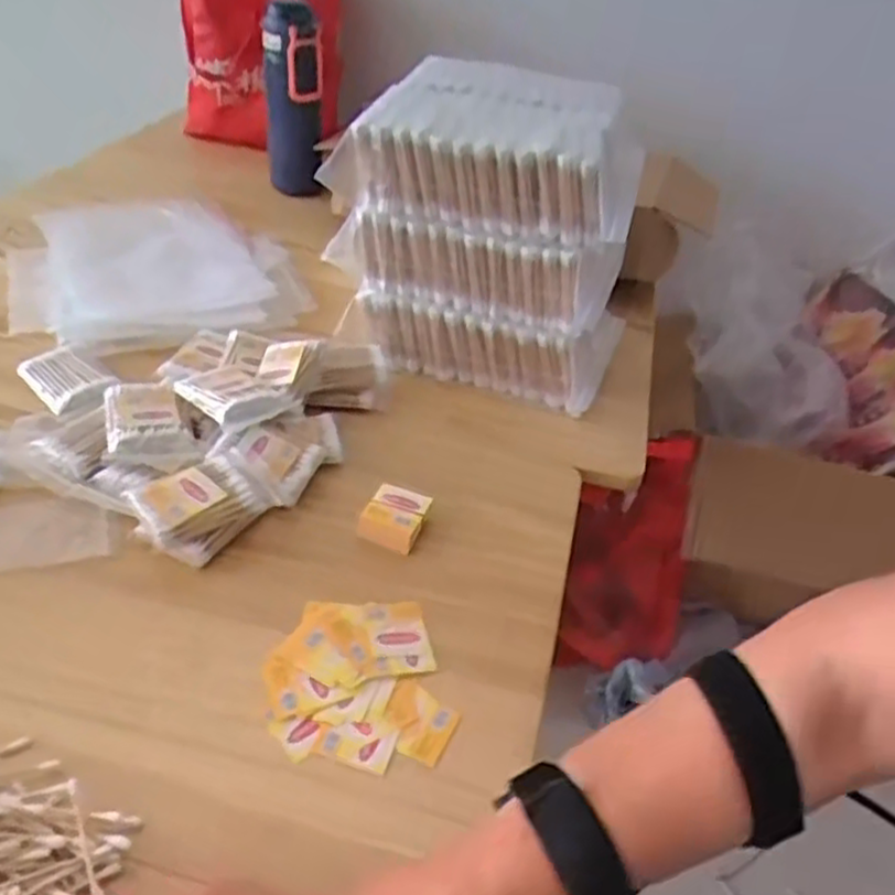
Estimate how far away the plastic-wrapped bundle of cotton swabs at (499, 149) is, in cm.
71.4
